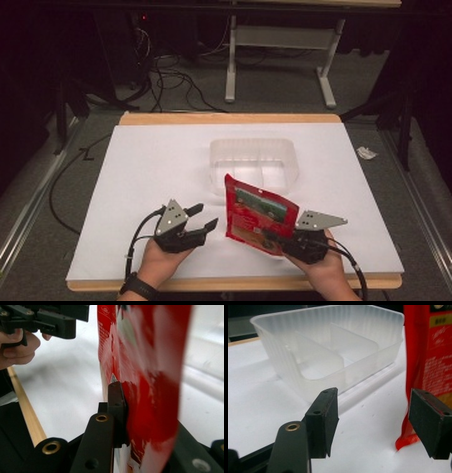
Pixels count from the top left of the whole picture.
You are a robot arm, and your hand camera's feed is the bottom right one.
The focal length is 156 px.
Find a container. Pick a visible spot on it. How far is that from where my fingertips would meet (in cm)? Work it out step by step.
Where the fingertips would meet: at (372, 401), depth ~ 11.4 cm
Container: at (328, 351), depth ~ 22.6 cm
Ahead = object depth - fingertip depth = 22.6 - 11.4 = 11.2 cm
Right of the fingertips ~ -5.3 cm
Down from the fingertips ~ -6.6 cm
Straight-line distance = sqrt(ahead**2 + right**2 + down**2) = sqrt(11.2**2 + (-5.3)**2 + (-6.6)**2) = 14.0 cm
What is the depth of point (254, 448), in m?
0.17
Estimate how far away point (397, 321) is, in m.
0.31
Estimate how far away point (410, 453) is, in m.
0.18
